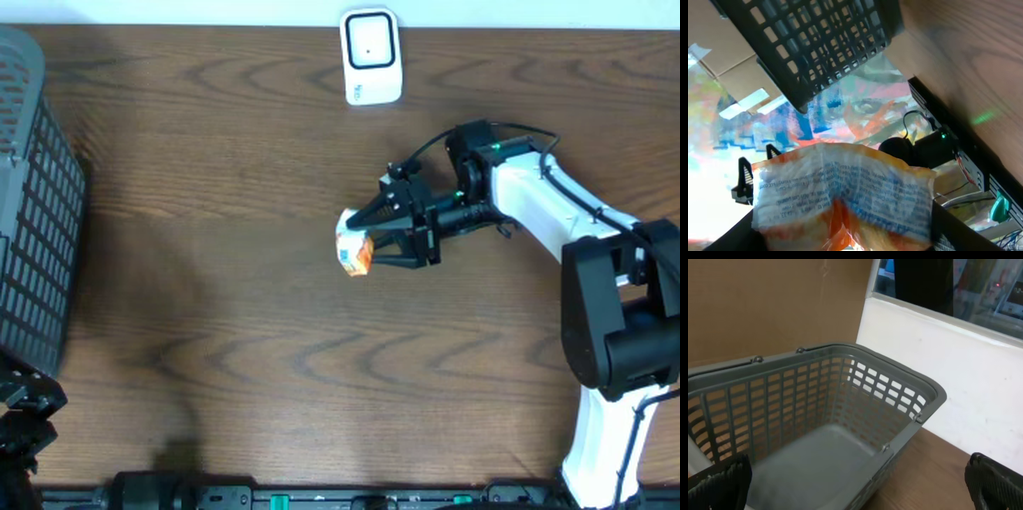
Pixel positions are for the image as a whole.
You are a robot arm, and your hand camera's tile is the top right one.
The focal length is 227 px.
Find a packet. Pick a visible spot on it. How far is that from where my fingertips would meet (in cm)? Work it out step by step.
Where the fingertips would meet: pixel (838, 208), depth ≈ 9.5 cm
Packet: pixel (841, 195), depth ≈ 7.5 cm
Ahead = object depth − fingertip depth = 7.5 − 9.5 = -2.0 cm
Right of the fingertips ≈ 0.1 cm
Down from the fingertips ≈ -1.1 cm
Distance = √(ahead² + right² + down²) = √((-2.0)² + 0.1² + (-1.1)²) = 2.3 cm
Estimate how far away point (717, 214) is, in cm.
125.0
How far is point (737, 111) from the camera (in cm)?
93.6
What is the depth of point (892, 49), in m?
0.674
